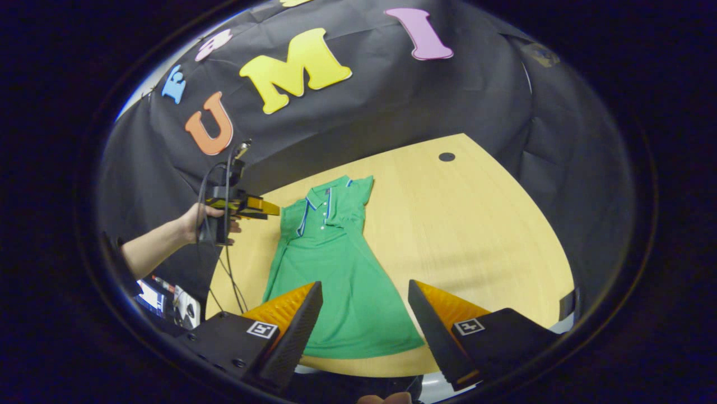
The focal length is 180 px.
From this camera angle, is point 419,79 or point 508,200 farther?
point 419,79

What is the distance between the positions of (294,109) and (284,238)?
48.6 cm

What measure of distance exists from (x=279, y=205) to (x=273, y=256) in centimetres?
27.3

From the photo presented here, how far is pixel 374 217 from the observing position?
44.5 cm

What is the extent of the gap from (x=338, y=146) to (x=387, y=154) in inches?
7.33

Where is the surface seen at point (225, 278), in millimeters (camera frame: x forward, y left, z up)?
(473, 491, -298)

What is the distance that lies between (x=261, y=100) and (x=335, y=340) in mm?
811

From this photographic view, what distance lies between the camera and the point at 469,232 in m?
0.318

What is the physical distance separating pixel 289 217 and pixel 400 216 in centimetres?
36.1

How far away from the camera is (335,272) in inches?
14.19

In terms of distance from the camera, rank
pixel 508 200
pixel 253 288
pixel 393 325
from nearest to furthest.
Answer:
pixel 393 325 < pixel 508 200 < pixel 253 288

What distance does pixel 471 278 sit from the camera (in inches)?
9.89

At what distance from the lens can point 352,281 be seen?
0.332 m

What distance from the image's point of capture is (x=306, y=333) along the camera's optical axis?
85 mm

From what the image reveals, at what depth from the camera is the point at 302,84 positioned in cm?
44.4

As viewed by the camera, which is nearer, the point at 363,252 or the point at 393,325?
the point at 393,325

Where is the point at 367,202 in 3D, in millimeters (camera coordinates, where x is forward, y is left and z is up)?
(495, -23, 12)

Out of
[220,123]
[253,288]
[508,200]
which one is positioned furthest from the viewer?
[220,123]

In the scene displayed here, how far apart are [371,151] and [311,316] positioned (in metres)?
0.651

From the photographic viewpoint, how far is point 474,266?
0.264m

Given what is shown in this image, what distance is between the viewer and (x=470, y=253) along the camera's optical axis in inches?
11.24

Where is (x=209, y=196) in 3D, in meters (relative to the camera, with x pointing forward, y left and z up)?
(0.237, 0.267, 0.020)

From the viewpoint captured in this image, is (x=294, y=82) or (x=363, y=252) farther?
(x=294, y=82)
